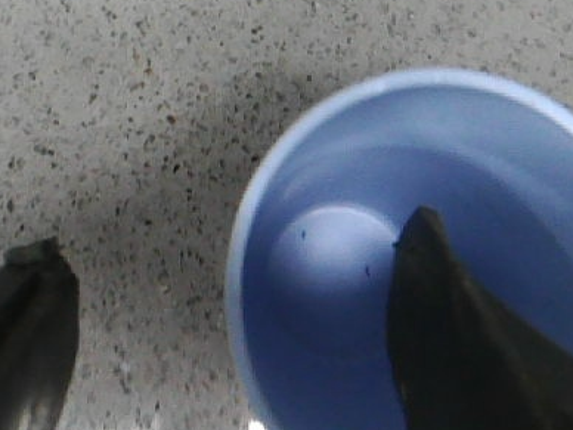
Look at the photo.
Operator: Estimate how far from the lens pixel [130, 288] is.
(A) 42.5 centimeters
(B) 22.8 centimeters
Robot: (B)
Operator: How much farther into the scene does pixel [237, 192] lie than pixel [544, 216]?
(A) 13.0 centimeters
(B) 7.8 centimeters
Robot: (B)
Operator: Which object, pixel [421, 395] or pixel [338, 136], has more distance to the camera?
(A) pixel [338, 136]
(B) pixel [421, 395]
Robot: (A)
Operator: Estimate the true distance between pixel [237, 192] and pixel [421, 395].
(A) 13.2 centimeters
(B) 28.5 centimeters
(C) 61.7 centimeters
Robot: (A)
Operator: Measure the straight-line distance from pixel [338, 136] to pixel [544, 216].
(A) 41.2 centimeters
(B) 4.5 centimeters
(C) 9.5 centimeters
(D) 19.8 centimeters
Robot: (B)
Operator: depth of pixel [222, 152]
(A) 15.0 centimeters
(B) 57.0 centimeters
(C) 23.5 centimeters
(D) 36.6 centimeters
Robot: (C)
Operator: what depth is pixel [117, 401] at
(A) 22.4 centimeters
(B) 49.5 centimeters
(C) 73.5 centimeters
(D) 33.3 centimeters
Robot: (A)
